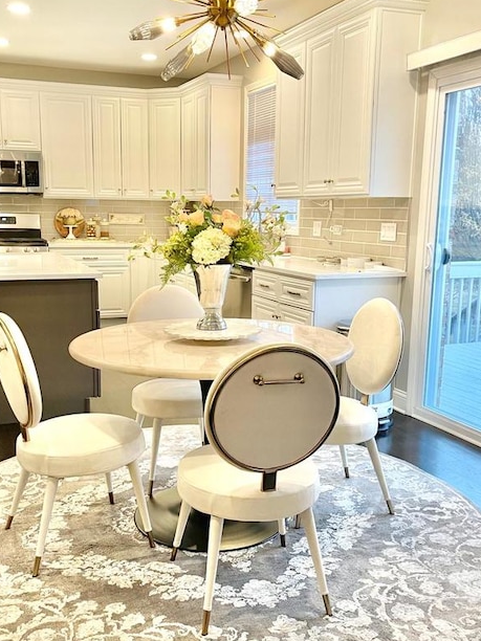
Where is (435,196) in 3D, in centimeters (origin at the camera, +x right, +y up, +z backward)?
(120, 77, -399)

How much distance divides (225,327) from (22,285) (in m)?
1.66

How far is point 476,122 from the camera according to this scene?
3.74 meters

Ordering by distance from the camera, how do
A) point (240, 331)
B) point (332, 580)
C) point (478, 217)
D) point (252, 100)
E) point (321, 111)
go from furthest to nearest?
point (252, 100) > point (321, 111) > point (478, 217) > point (240, 331) > point (332, 580)

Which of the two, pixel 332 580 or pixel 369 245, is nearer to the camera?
pixel 332 580

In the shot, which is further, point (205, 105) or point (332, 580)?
point (205, 105)

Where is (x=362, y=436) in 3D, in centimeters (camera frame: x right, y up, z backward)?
(51, -48, -267)

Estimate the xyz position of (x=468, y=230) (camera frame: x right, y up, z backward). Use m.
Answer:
(1.35, 0.53, -3.83)

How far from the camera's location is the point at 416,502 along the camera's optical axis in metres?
2.96

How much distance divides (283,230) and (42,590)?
165cm

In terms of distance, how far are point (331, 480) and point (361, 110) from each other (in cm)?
230

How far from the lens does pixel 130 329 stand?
115 inches

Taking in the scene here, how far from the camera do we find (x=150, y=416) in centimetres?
288

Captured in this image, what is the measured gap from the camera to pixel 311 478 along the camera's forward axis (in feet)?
6.95

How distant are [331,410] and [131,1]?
12.9 feet

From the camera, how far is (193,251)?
252 centimetres

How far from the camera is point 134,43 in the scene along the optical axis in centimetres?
591

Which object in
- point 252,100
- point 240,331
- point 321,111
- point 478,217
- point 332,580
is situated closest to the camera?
point 332,580

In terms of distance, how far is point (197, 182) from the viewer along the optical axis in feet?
22.1

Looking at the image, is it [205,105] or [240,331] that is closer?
[240,331]

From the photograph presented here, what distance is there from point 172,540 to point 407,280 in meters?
2.43

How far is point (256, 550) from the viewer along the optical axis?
8.27 ft

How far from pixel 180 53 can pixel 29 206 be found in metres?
4.56
